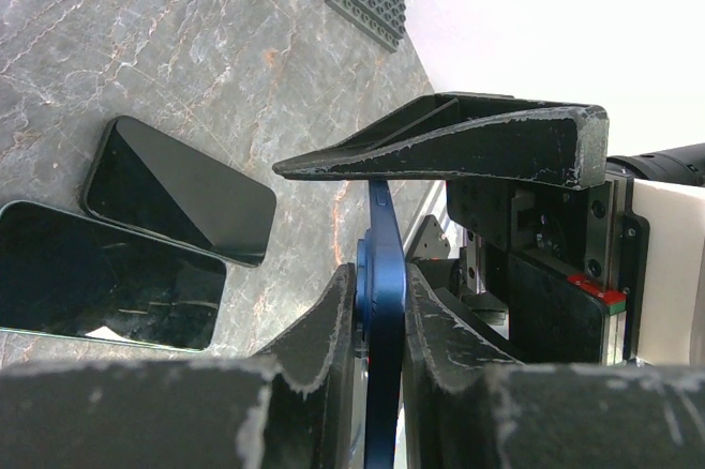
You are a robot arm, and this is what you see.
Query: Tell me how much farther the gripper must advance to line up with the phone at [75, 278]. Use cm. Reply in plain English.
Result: Measured along the approach axis, the fingertips are short of the phone at [75, 278] by 6.5cm.
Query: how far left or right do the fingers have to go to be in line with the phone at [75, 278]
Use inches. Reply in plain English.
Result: The side-to-side move that centers the gripper on the phone at [75, 278] is 7.3in left.
